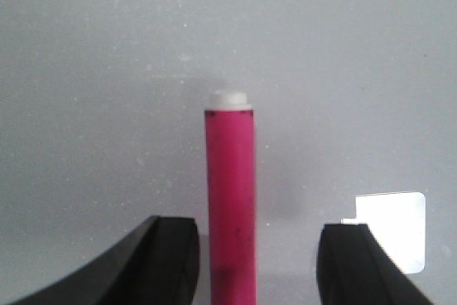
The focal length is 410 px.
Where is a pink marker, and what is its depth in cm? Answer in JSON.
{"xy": [228, 116], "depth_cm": 12.1}
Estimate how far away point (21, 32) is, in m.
0.129
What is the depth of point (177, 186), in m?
0.140
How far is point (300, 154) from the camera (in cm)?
14.4
